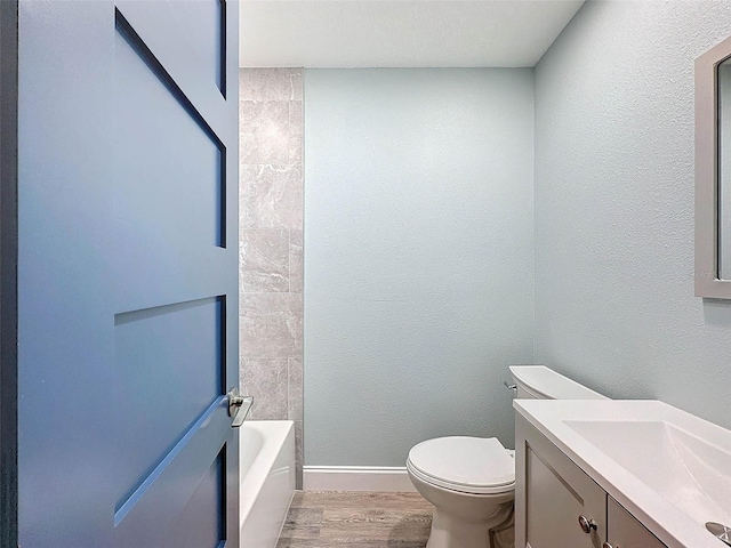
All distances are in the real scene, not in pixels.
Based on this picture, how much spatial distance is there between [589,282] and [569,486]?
1095mm

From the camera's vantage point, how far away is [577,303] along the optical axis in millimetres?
2141

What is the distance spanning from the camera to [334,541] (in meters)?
2.25

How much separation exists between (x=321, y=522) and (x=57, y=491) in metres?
2.28

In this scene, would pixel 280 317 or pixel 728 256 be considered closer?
pixel 728 256

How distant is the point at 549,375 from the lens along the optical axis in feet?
7.34

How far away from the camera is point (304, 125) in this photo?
9.00ft

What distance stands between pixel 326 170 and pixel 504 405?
167 cm

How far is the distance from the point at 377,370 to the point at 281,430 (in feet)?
2.01

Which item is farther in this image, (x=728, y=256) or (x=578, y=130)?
(x=578, y=130)

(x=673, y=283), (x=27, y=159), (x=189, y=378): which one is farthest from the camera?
(x=673, y=283)

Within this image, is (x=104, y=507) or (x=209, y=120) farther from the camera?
(x=209, y=120)

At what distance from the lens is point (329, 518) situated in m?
2.45

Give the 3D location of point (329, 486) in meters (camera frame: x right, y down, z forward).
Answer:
(-0.20, 1.21, 2.75)

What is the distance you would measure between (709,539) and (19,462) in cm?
91

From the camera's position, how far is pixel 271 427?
262cm

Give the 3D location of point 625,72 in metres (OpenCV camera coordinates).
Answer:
(0.93, -0.72, 1.73)

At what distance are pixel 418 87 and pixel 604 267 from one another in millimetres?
1472

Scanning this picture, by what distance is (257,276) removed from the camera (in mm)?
2764

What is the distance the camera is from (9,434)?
35 centimetres

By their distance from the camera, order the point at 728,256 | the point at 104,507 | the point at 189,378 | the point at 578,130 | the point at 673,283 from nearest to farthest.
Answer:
the point at 104,507
the point at 189,378
the point at 728,256
the point at 673,283
the point at 578,130

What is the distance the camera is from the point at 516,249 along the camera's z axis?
8.93ft

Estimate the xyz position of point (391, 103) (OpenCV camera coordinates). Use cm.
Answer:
(14, -96, 273)
